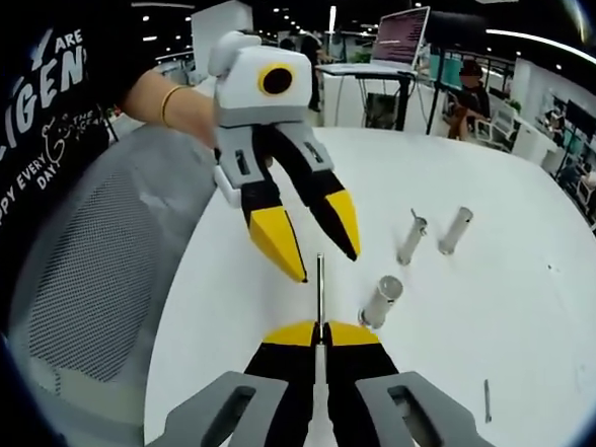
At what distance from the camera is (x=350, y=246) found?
0.453 feet

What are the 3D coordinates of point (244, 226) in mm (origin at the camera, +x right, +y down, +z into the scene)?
(-71, 4, 282)

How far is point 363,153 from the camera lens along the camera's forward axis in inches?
16.26

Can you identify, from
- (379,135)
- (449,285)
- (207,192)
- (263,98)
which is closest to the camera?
(263,98)

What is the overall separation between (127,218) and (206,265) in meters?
0.122

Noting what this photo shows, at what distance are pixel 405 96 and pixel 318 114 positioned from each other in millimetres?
2498

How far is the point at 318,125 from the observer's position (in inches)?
96.91

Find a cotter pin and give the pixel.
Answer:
[319,282]

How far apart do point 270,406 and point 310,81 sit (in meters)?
0.187

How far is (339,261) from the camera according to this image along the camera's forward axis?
9.16 inches

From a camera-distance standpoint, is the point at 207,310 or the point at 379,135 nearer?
the point at 207,310

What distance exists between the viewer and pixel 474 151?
44.9 centimetres

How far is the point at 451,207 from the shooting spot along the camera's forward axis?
0.282 m

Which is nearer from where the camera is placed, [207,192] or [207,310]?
[207,310]

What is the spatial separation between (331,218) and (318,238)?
118 mm

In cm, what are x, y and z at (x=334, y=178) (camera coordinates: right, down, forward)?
(2.7, -3.3, 15.5)

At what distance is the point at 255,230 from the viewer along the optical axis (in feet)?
0.413

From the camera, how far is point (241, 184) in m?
0.132
